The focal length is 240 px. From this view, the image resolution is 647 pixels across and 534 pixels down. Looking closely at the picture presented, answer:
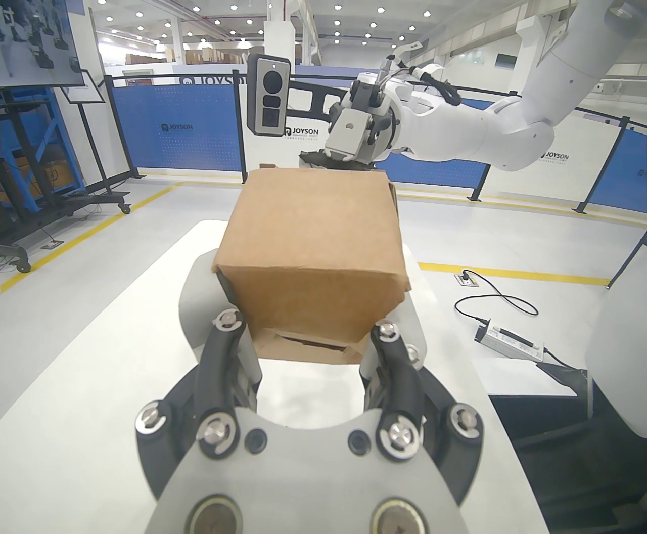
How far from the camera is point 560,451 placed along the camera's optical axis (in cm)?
48.4

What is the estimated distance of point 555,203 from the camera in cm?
282.0

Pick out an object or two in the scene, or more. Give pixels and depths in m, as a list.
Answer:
- carton [312, 238]: 0.092 m

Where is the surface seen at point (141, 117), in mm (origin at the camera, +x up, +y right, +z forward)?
(1804, -1958, 2697)

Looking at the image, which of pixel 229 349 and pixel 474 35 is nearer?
pixel 229 349

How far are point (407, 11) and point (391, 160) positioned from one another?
14.896 feet

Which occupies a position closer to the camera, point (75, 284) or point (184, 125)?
point (75, 284)

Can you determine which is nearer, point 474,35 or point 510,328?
point 510,328

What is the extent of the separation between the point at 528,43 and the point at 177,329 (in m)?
5.979

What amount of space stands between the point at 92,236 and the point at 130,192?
1.071 m

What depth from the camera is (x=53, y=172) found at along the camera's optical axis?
210.7 centimetres

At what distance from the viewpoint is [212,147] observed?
2.851 meters

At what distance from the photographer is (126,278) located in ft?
4.590

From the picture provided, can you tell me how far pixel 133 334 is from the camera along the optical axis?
13.97 inches

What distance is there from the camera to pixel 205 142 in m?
2.824

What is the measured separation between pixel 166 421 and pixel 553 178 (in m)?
4.059

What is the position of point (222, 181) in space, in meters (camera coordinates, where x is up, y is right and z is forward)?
(1.151, -1.107, 3.068)

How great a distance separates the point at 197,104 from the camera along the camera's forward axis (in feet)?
8.484
